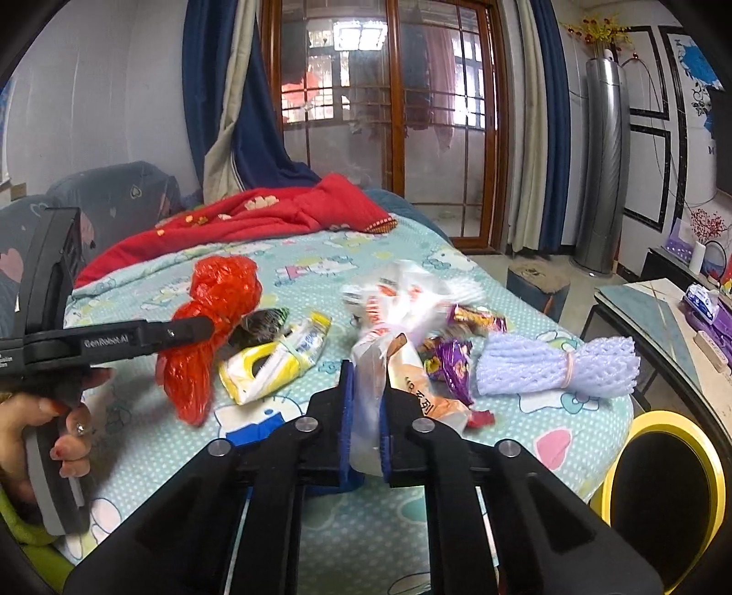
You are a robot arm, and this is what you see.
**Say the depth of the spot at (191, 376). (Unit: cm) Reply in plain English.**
In camera coordinates, the spot at (191, 376) has a depth of 15.9 cm.

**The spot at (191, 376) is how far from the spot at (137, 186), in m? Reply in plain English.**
The segment joining the spot at (137, 186) and the spot at (191, 376) has a length of 1.779 m.

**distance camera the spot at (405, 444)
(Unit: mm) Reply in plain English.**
In this image, the depth of the spot at (405, 444) is roughly 72 mm.

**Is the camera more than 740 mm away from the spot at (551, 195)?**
yep

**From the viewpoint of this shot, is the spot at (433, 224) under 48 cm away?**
nope

